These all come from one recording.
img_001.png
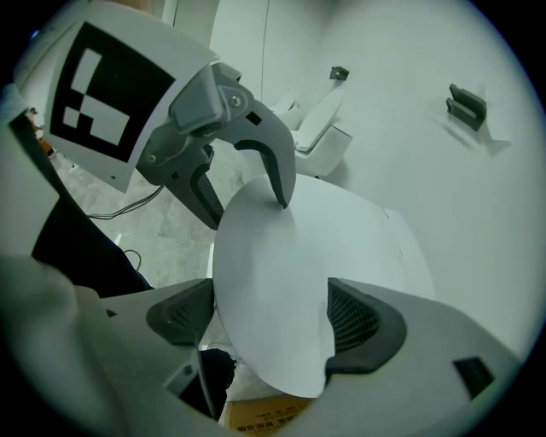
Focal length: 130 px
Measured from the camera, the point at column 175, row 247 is 0.598 metres away.
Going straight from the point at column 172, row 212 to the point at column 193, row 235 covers 0.238 metres.
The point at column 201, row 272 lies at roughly 0.568 metres from the camera.
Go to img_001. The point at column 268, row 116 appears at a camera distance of 0.081 metres.
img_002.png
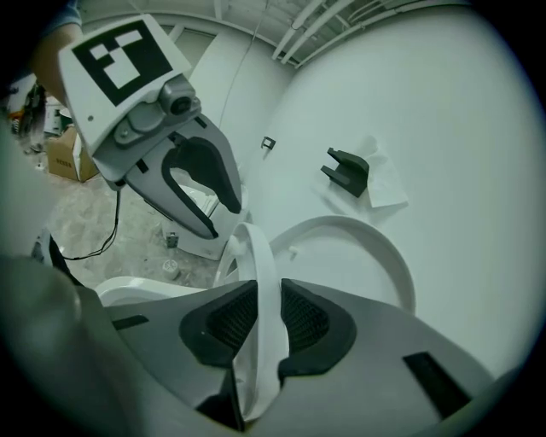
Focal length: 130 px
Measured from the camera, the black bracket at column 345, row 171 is 0.427 metres away.
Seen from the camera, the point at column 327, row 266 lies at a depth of 0.237 metres.
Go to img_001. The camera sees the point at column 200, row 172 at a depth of 0.093 metres.
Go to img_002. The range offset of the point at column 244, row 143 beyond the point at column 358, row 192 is 1.664 metres.
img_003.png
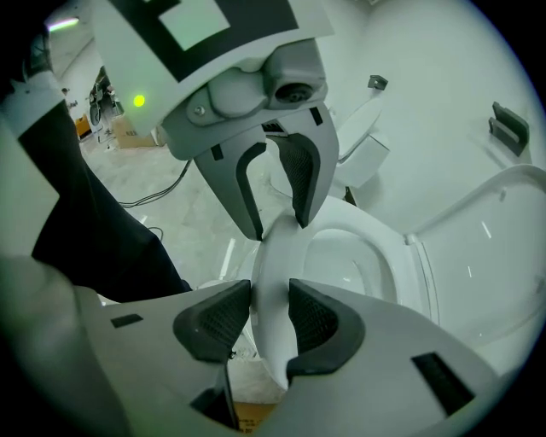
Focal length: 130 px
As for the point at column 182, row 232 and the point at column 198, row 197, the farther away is the point at column 198, row 197.
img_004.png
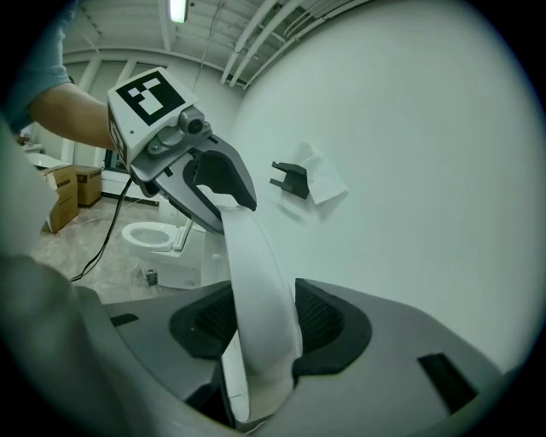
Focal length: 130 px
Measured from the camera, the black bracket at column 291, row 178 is 0.517 metres away.
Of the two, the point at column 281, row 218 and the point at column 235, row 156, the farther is the point at column 281, row 218.
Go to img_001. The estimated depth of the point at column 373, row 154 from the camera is 0.618 metres.
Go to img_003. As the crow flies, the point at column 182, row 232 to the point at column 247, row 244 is 0.389 metres.
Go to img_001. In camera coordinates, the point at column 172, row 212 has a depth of 0.701 metres.
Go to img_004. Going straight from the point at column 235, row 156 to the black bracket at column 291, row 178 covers 0.389 metres.
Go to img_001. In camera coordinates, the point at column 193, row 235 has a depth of 0.655 metres.
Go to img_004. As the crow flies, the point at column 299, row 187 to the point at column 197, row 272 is 0.963 metres.
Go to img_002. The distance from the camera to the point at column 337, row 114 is 0.533 metres.
